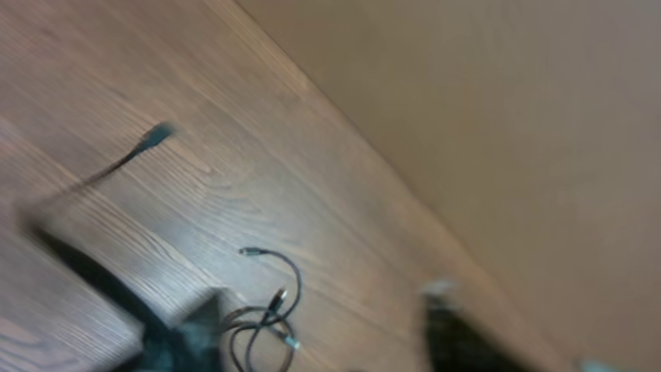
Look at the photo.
### Give the depth of the spot at pixel 435,26 relative to the camera. [millimeters]
Close to 444 mm.

### Distance from the spot at pixel 57,259 to the spot at pixel 478,37 (millimeters)?
They're about 584 mm apart.

### What is the direct line distance between the spot at pixel 157,187 and the spot at pixel 163,286 (millimeters)?
Around 137 mm, point to point.

### distance camera the spot at pixel 57,259
[millimeters]
Estimated at 407 mm.

### What is the depth value of the spot at pixel 157,187 (millimeters)?
478 mm from the camera.

### Estimate the distance that separates the spot at pixel 435,26 and the spot at pixel 368,190. [millimeters]
Just about 322 mm.

### Depth to the spot at pixel 478,37, please. [millimeters]
Somewhere near 426 mm.

### Could you estimate how much farther the spot at pixel 368,190 is from the camera than the spot at pixel 163,286 (millimeters)?
Around 213 mm deeper.

